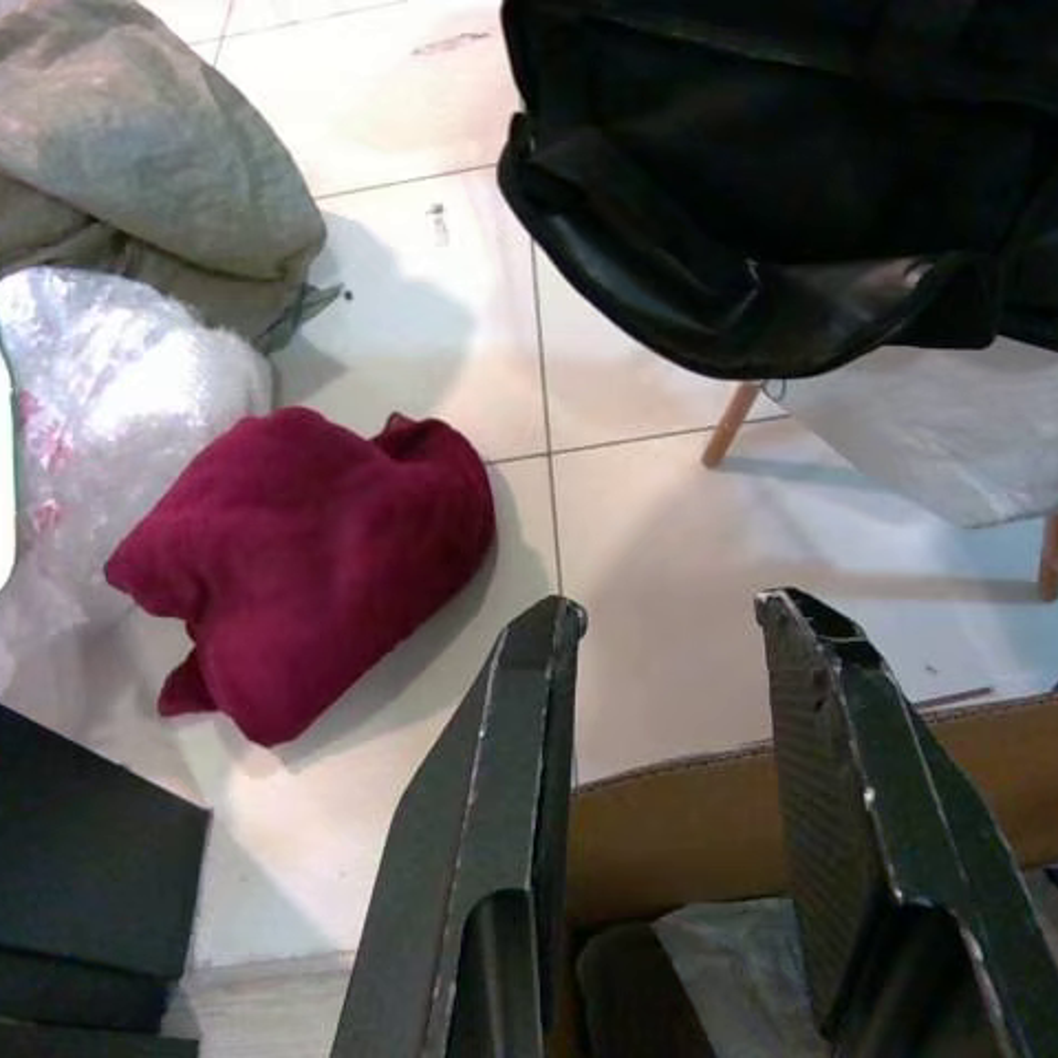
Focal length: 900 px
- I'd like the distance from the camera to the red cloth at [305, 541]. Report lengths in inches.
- Close to 31.8 inches.
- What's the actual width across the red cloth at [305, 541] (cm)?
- The red cloth at [305, 541]: about 33.9 centimeters.
